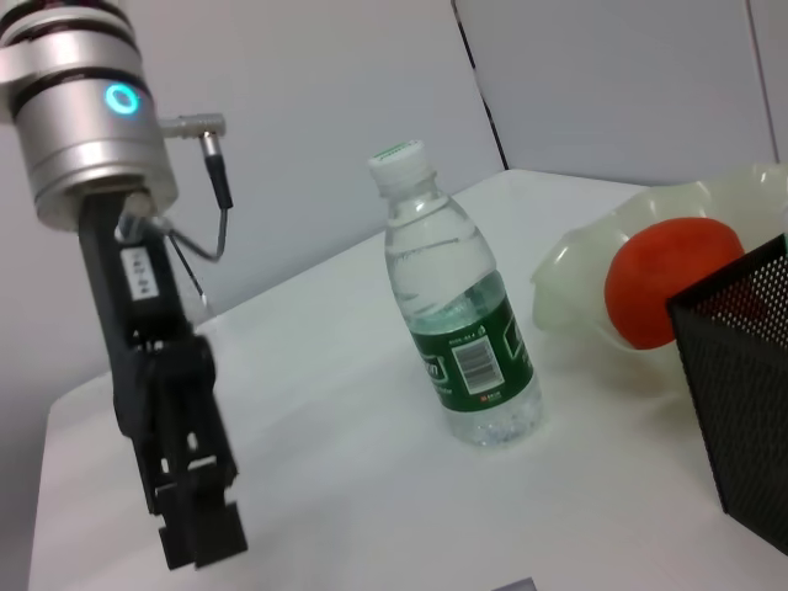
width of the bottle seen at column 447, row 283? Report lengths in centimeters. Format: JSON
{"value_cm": 5.7}
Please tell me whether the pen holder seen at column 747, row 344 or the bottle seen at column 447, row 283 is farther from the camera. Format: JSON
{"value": "bottle"}
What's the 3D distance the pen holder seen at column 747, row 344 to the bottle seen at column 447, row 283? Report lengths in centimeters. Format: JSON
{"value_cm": 16.8}
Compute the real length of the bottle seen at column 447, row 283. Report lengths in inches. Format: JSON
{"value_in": 7.0}
